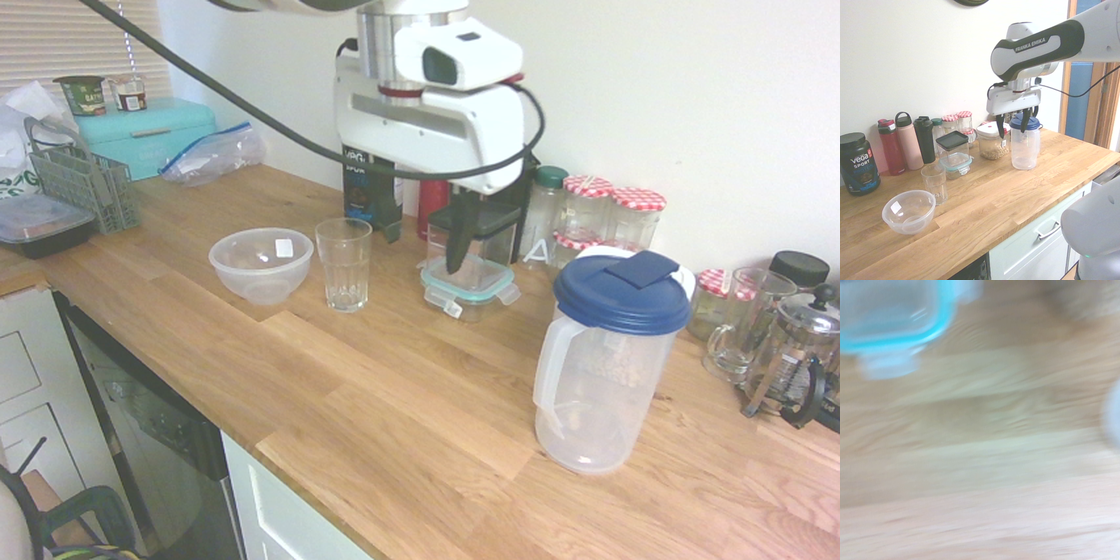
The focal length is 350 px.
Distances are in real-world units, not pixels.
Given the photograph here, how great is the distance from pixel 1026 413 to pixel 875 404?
0.16 metres

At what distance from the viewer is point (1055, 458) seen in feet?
1.20

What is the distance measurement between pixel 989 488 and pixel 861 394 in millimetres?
171

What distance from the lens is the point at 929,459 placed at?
37.4 centimetres

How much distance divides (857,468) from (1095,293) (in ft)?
1.00

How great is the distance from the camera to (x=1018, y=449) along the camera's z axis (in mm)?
369

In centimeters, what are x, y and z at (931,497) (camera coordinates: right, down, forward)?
(-5.1, 8.1, 37.0)

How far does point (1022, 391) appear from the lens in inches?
14.82

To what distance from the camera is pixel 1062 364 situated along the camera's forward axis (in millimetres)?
379

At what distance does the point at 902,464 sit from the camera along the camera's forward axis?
1.232ft

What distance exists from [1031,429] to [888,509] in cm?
17.2

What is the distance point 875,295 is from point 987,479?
0.23 metres

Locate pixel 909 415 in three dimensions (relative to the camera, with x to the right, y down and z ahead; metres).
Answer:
(-0.076, -0.005, 0.381)

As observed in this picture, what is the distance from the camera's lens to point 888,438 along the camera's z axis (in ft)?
1.25

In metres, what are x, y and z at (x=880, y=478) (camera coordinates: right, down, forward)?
(-0.105, 0.062, 0.375)

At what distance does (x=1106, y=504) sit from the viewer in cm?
36.1

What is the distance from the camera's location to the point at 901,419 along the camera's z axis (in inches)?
15.01

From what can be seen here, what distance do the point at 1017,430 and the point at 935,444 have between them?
0.290 ft
